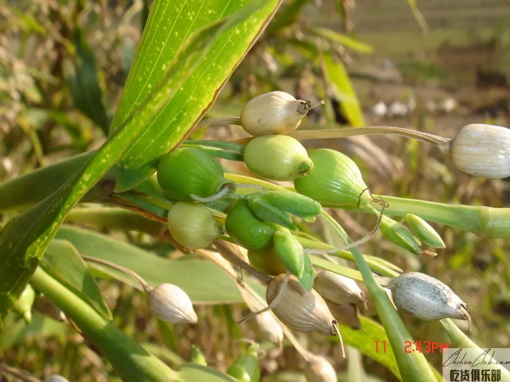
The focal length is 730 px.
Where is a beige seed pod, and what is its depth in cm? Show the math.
Position in the image: (273, 113)
Edge pixels: (240, 120), (322, 102)
Apparent span = sqrt((322 - 240)^2 + (120 - 102)^2) = 84 px
True span ≈ 1.1 cm
Distance from the camera = focal length * true span / apparent span = 730 * 1.1 / 84 = 9.6 cm
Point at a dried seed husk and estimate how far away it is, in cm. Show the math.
Position in the image: (427, 297)
Edge pixels: (388, 283), (470, 315)
Apparent span = sqrt((470 - 388)^2 + (315 - 283)^2) = 88 px
True span ≈ 1.1 cm
Distance from the camera = focal length * true span / apparent span = 730 * 1.1 / 88 = 9.1 cm
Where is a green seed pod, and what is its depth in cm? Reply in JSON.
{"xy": [190, 175], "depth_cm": 9.5}
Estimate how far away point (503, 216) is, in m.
0.095
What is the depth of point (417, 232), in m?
0.095
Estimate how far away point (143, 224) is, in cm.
12.4
